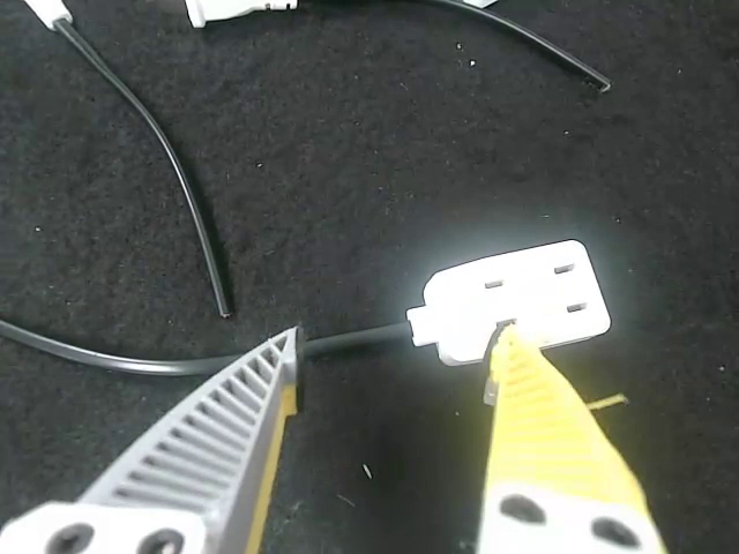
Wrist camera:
**Question:** Along the viewing direction, how far away is the spot at pixel (124,391)?
**Answer:** The estimated depth of the spot at pixel (124,391) from the camera is 0.153 m.

**Question:** is the spot at pixel (258,409) further away than 0.044 m from cam
**Answer:** yes

**Question:** Does this frame include the flat rectangular socket?
**Answer:** yes

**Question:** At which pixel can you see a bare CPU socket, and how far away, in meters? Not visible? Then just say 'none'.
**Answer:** none

